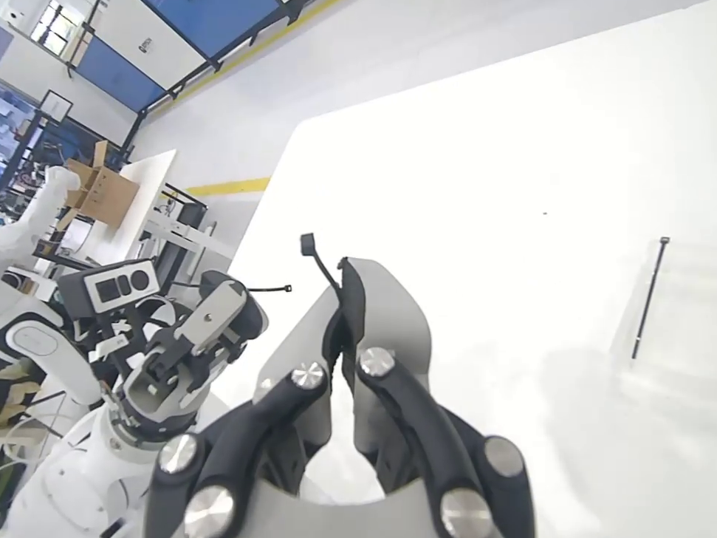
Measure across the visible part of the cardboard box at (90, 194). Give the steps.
Actual size ≈ 25.7 cm
Edges: (72, 208), (119, 174)
Apparent size = sqrt((119 - 72)^2 + (208 - 174)^2) = 58 px
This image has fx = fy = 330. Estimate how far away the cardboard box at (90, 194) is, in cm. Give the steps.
Depth = focal length * actual size / apparent size = 330 * 25.7 / 58 = 146.2 cm
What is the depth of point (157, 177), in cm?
141.8
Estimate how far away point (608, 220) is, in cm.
30.3
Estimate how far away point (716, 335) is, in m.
0.237
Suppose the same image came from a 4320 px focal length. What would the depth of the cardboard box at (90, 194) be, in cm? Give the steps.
Depth = focal length * actual size / apparent size = 4320 * 25.7 / 58 = 1914.2 cm
